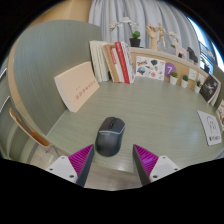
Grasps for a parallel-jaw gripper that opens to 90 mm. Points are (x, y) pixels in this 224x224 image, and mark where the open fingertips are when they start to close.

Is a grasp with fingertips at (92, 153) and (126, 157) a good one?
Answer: No

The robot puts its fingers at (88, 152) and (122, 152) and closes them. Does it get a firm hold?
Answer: No

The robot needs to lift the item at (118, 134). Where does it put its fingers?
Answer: [[96, 132], [126, 139]]

